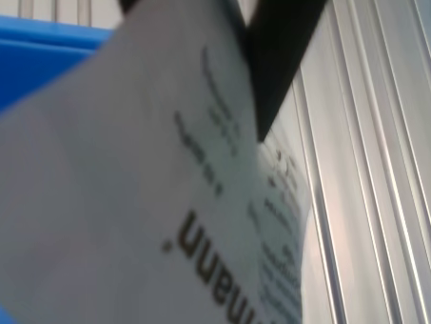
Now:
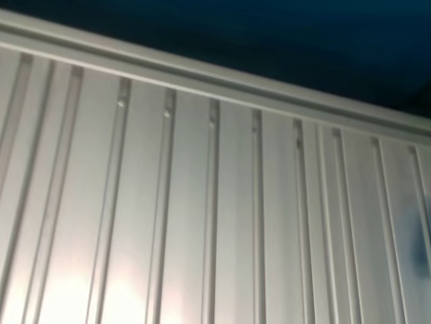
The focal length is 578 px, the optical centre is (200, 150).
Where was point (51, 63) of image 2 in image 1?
out of view
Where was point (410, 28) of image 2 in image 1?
out of view
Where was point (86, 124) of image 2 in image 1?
out of view
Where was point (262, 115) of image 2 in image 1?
out of view
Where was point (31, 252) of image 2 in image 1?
hidden
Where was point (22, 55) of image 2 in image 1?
out of view
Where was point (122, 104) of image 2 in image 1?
out of view
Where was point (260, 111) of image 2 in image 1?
out of view
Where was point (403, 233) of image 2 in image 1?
out of view
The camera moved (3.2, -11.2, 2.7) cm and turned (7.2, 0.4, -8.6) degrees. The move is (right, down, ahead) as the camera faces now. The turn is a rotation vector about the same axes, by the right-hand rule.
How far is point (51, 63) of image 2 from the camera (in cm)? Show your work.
In image 1: out of view, so can't triangulate
Depth ≈ 47.4 cm
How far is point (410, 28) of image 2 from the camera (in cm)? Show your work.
In image 1: out of view, so can't triangulate
Depth ≈ 59.0 cm
